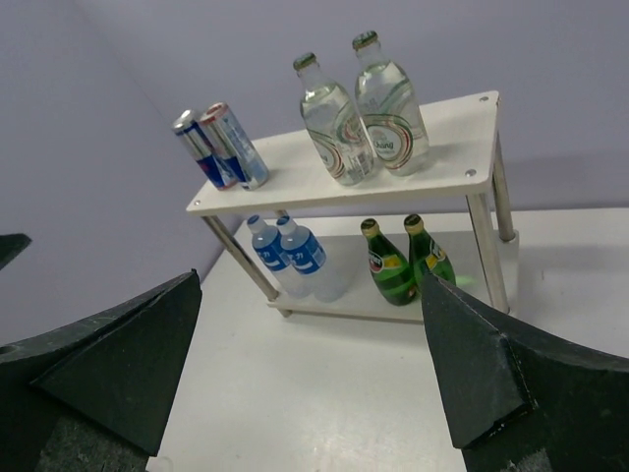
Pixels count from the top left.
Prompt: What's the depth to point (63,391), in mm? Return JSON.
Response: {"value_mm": 73}

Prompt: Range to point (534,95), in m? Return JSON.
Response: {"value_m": 0.648}

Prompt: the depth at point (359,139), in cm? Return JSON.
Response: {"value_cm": 47.9}

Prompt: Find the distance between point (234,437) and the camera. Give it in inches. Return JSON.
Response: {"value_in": 28.6}

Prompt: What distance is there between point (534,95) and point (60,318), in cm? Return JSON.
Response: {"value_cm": 101.5}

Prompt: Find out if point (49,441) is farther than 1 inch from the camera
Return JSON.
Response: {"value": true}

